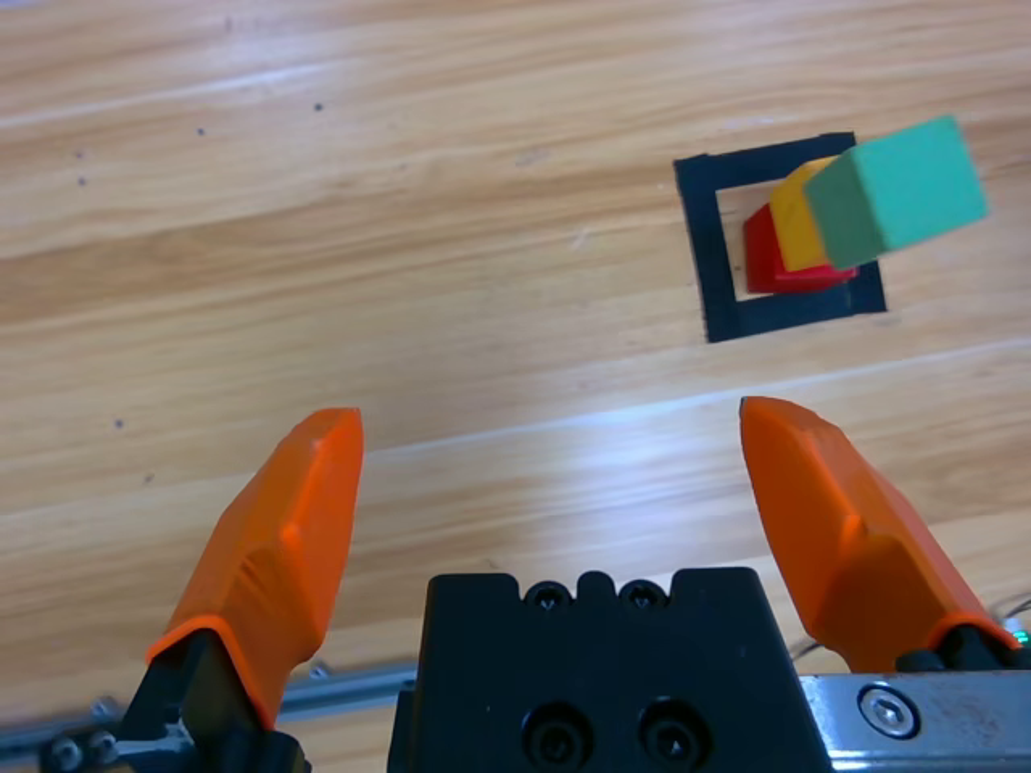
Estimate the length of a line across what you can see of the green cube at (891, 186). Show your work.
Physical size ≈ 4.2 cm
Edge pixels: (874, 140), (913, 243)
Apparent size = √((913 − 874)² + (243 − 140)²) = 110 px
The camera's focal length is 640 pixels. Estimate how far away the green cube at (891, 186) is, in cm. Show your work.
Depth = focal length × physical size ÷ apparent size = 640 × 4.2 ÷ 110 = 24.4 cm
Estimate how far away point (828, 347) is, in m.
0.347
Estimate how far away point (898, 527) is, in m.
0.090
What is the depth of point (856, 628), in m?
0.096
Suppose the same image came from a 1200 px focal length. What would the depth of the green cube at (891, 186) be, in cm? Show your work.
Depth = focal length × physical size ÷ apparent size = 1200 × 4.2 ÷ 110 = 45.8 cm
